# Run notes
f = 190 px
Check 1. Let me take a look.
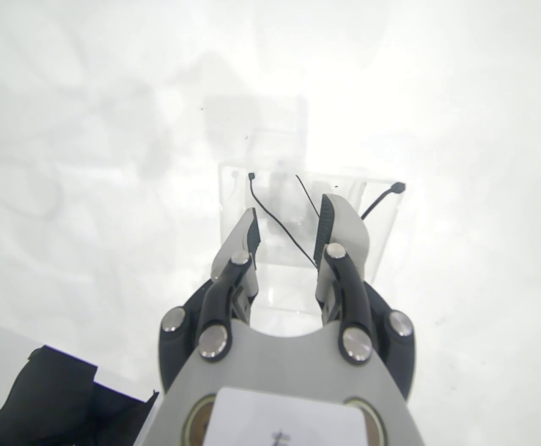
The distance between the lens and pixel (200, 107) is 123 mm.
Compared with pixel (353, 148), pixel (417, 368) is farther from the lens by 67 mm.
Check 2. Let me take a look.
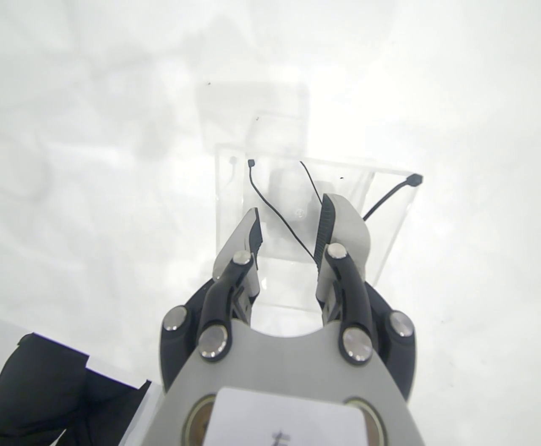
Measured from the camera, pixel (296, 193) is 133 mm away.
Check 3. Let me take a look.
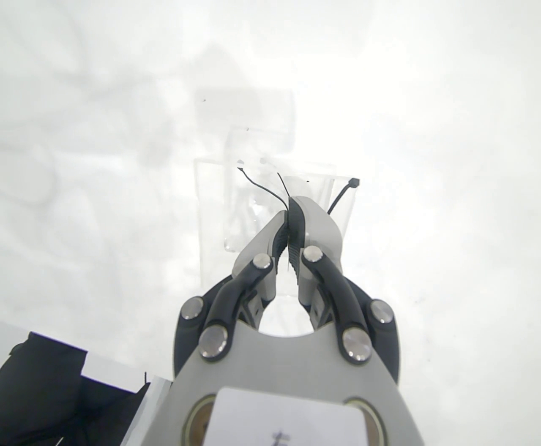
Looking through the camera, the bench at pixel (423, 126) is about 134 mm away.
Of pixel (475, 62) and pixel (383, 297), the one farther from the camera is pixel (383, 297).
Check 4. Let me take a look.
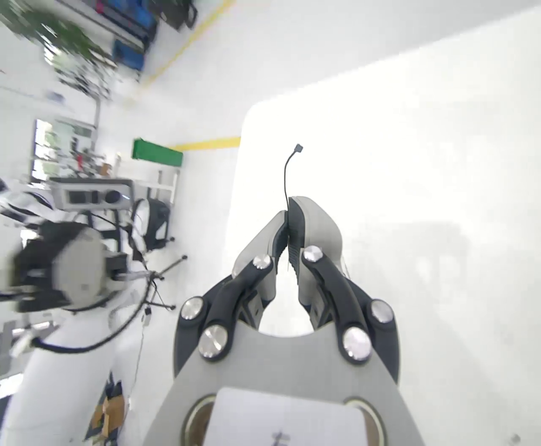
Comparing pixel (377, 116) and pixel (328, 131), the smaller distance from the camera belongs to pixel (377, 116).
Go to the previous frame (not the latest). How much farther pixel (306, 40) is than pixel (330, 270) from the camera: 38 mm.
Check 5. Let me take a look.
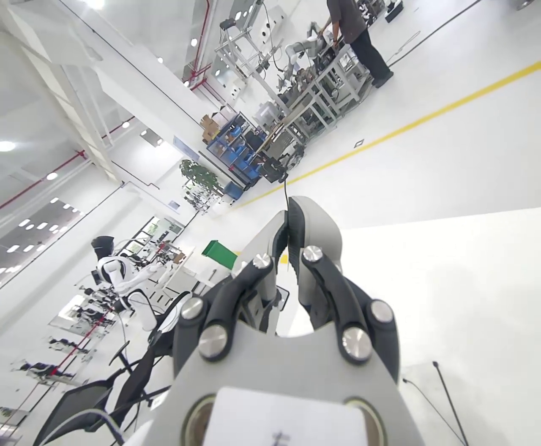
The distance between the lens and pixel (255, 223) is 3264 mm.
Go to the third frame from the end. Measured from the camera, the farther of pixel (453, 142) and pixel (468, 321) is pixel (468, 321).
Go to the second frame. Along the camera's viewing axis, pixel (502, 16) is 94 mm out.
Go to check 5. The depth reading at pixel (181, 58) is 5947 mm.
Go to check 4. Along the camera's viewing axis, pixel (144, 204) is 2425 mm out.
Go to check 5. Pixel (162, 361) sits 2377 mm from the camera.
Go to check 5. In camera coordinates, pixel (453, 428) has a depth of 206 mm.
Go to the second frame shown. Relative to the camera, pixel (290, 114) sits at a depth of 114 mm.
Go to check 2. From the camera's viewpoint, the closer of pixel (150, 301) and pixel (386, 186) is pixel (386, 186).
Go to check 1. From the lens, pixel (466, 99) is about 115 mm away.
